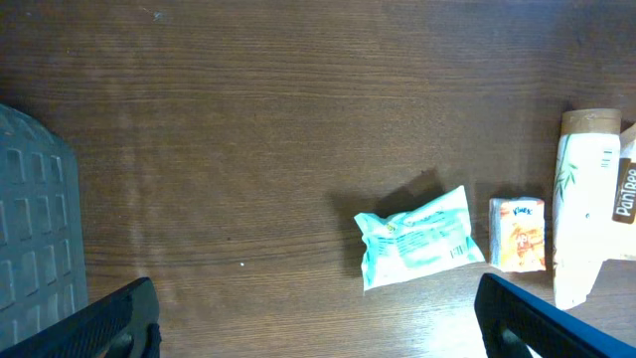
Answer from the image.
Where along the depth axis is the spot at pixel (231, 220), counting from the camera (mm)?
323 mm

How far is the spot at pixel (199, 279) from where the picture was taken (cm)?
31.9 cm

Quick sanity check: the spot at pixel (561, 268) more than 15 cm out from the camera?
yes

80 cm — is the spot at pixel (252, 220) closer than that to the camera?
yes

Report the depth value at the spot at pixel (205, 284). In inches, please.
12.6 in

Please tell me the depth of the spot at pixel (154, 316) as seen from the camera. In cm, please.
9.5 cm

